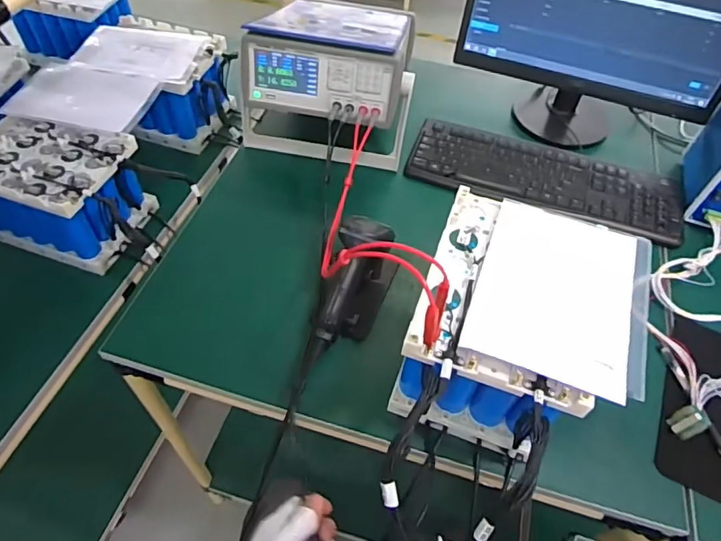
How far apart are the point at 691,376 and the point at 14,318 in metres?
1.250

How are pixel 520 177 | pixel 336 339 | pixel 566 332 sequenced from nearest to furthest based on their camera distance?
pixel 566 332, pixel 336 339, pixel 520 177

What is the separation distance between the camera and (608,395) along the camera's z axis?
0.451 metres

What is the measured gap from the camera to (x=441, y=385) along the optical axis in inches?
18.23

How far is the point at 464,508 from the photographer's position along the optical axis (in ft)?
1.842

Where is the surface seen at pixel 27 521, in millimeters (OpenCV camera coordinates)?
(-588, 443, 896)

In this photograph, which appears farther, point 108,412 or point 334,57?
point 108,412

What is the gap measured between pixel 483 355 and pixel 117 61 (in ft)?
2.944

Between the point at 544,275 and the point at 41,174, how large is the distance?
0.740 metres

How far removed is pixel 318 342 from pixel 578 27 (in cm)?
66.6

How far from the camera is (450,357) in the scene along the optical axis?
47.8 centimetres

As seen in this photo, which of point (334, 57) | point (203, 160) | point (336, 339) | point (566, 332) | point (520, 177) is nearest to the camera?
point (566, 332)

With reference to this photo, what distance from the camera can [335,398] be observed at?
61.4 cm

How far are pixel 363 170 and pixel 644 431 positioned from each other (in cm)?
54.5

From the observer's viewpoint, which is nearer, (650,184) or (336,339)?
(336,339)

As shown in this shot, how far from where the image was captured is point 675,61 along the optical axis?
80.7 centimetres

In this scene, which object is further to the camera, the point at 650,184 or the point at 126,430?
the point at 126,430

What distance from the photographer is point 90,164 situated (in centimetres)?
80.2

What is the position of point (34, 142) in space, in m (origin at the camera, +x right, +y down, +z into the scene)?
(-0.529, -0.207, 0.824)

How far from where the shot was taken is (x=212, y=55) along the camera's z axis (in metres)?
0.997

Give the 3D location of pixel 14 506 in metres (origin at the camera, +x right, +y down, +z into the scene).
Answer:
(-0.598, 0.408, 0.879)

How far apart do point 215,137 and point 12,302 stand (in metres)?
0.558

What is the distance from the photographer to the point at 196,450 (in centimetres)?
117.2
